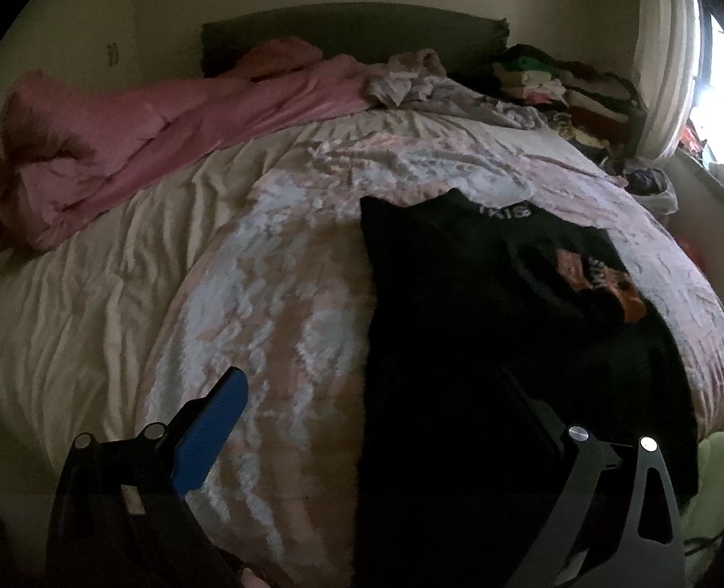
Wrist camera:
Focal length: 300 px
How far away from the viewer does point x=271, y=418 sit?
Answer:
It's 19 cm away.
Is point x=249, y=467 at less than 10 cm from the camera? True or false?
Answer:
False
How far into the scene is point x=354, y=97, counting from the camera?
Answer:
Looks like 82 cm.
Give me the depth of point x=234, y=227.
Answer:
It's 35 cm away.
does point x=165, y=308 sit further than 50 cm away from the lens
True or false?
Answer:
False
